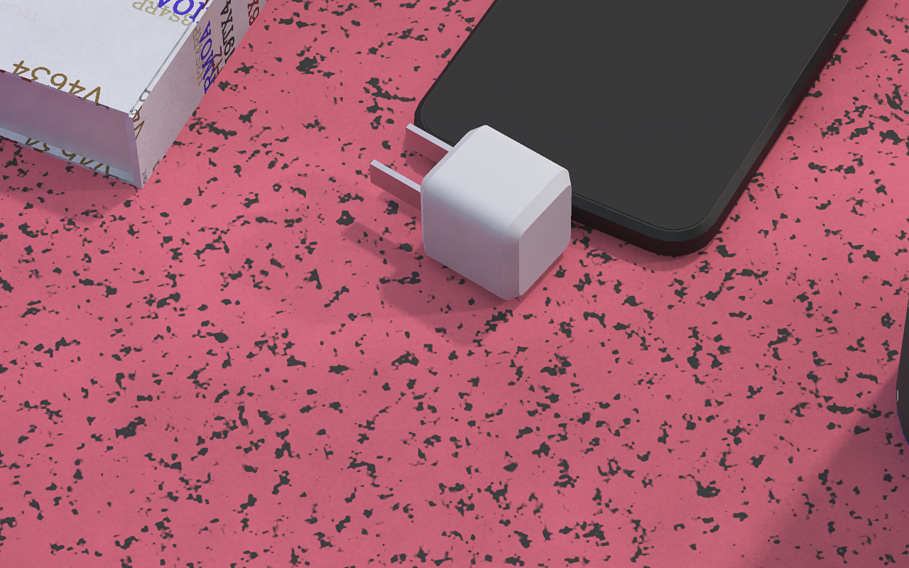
- Report the depth value at the plug seen at (486,207). Answer in cm.
= 71.6
- Need depth of pixel (623,345) from the camera. Answer in cm.
= 72.6
- what depth is pixel (349,76) at
Answer in cm.
= 77.4
- Looking at this photo, what's the depth of pixel (626,177)? Answer in cm.
= 74.3
- How far from pixel (349,76) is the plug seen at (486,207)? Answer in cm.
= 7.2
- How far do you reckon pixel (501,44) is from pixel (209,319)? Answer in cm.
= 9.5
- the depth at pixel (648,252)? Answer in cm.
= 74.1
- From the camera, how far is pixel (501,44)? Answer in cm.
= 76.8
